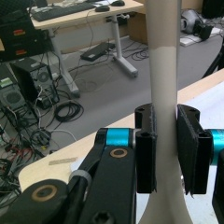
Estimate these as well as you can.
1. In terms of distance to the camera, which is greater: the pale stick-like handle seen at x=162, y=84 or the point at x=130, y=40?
the point at x=130, y=40
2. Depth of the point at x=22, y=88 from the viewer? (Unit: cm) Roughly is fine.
161 cm
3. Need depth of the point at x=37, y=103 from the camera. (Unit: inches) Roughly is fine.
65 in
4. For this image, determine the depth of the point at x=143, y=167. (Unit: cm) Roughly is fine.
8 cm
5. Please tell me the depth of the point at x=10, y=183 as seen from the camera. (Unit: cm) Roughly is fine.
119 cm
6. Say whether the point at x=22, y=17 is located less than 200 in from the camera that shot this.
yes
